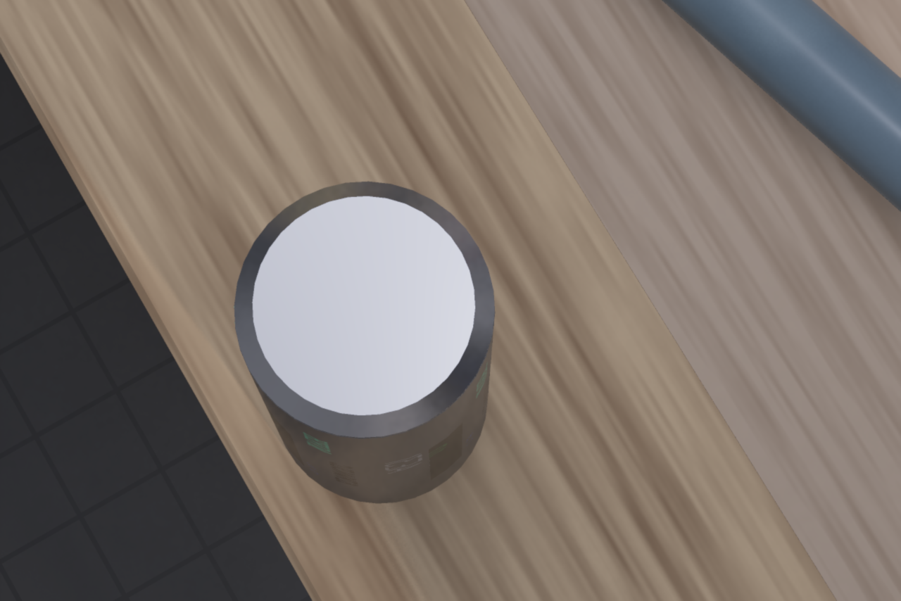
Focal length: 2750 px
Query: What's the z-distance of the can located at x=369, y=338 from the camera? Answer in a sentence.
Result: Its depth is about 55.5 cm.
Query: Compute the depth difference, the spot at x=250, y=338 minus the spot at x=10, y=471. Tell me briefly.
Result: Estimated -91.9 cm.
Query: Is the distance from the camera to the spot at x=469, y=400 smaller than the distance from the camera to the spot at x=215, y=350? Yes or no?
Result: yes
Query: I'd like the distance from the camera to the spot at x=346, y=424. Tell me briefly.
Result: About 55.4 cm.
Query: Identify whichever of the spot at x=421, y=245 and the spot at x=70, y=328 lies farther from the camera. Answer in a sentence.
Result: The more distant is the spot at x=70, y=328.
